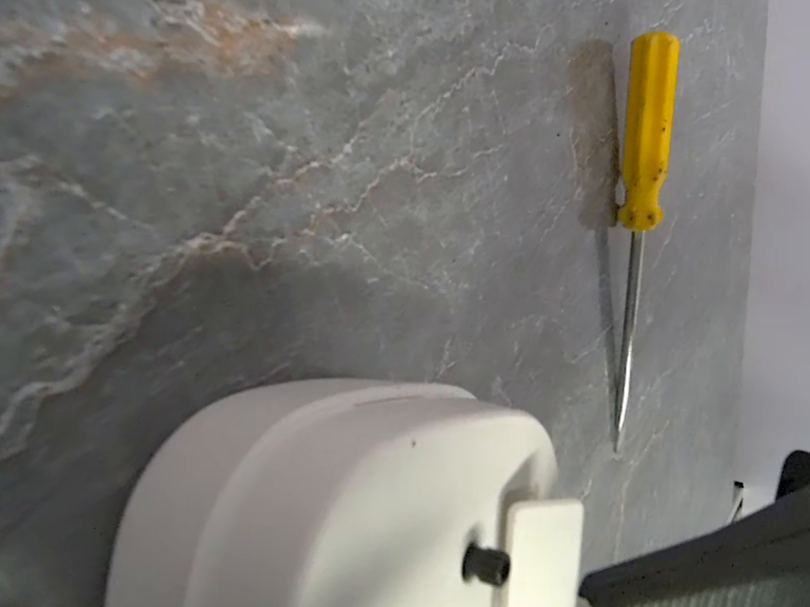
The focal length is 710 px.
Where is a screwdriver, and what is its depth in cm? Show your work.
Location: (654, 52)
Opposite edges: (617, 452), (657, 31)
Size in the image = √((657 − 617)² + (452 − 31)²) = 423 px
Real size ≈ 16.0 cm
Distance = focal length × real size / size in the image = 710 × 16.0 / 423 = 26.9 cm
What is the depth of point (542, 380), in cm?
24.1
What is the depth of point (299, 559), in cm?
9.0
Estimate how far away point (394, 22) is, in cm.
15.6
